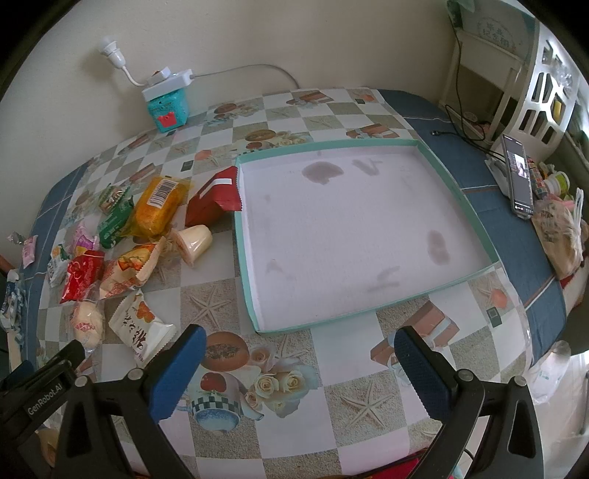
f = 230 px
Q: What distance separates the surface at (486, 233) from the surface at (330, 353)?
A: Roughly 238 millimeters.
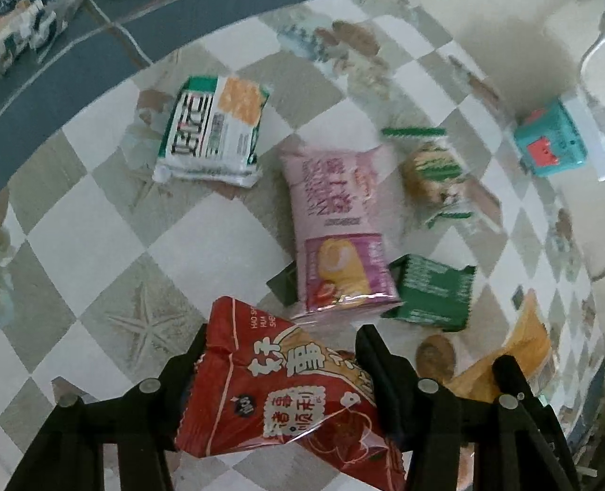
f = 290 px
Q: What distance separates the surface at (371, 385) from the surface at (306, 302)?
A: Roughly 69 millimeters.
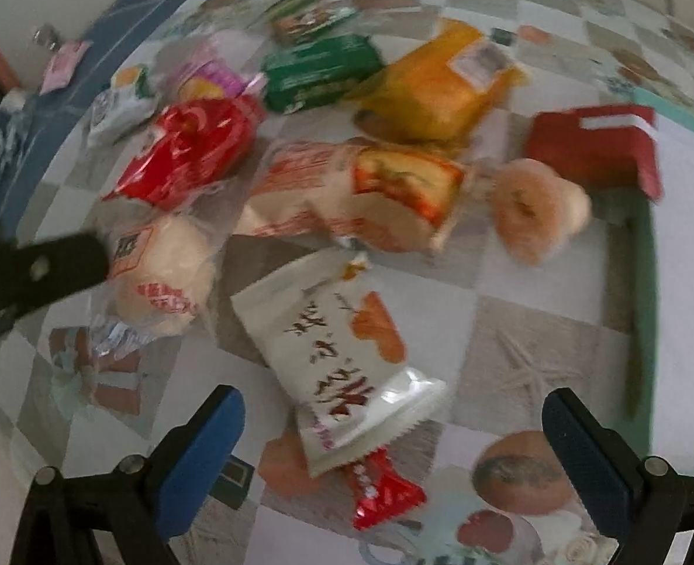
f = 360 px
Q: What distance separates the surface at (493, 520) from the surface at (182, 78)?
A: Roughly 296 millimeters.
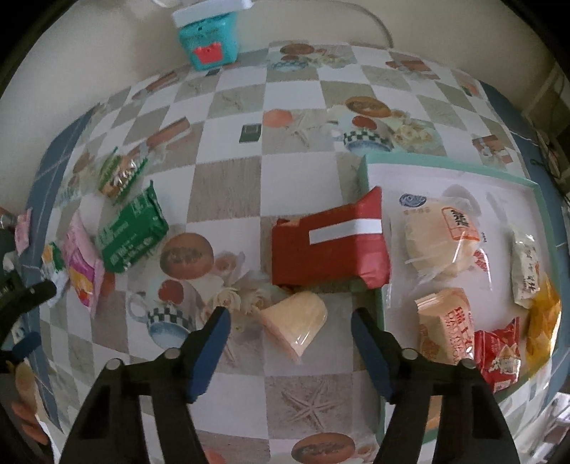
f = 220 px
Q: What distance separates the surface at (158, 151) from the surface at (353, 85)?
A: Roughly 240 millimeters.
